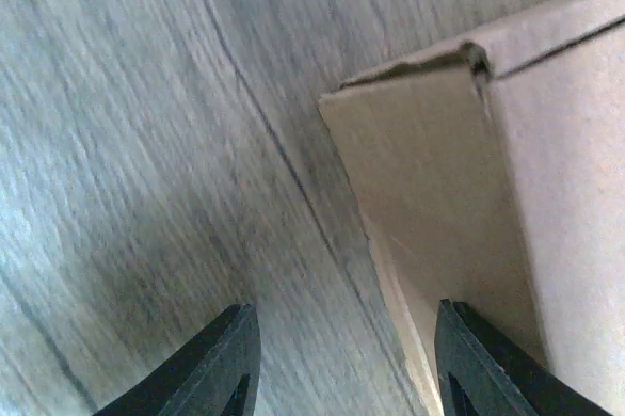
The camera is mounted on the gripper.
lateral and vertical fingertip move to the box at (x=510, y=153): right 2 cm, up 5 cm
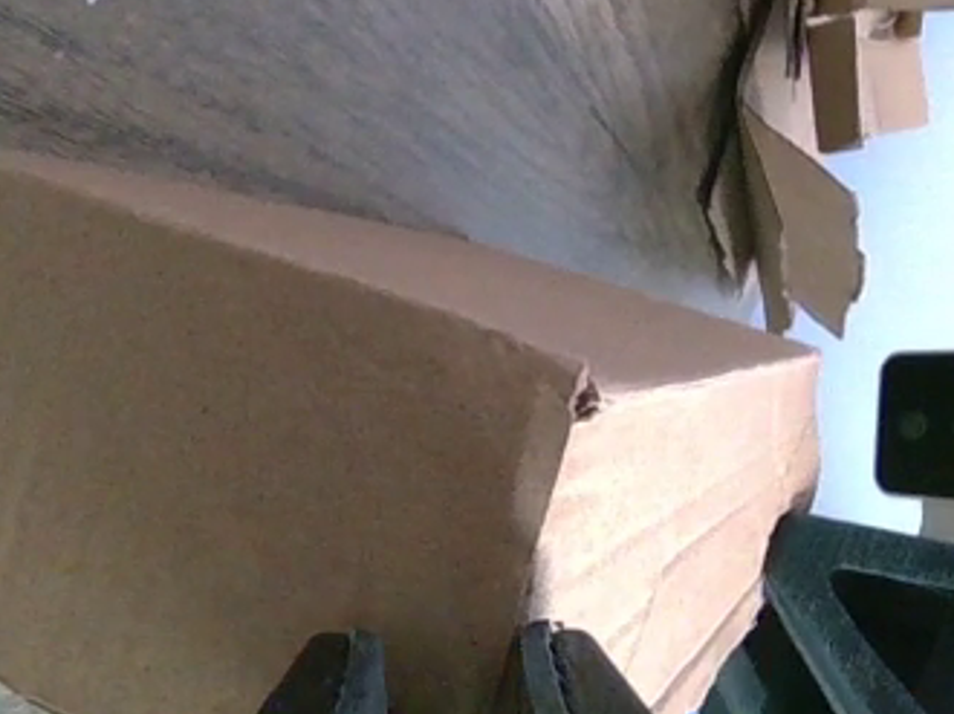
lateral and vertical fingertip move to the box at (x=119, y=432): left 3 cm, up 1 cm
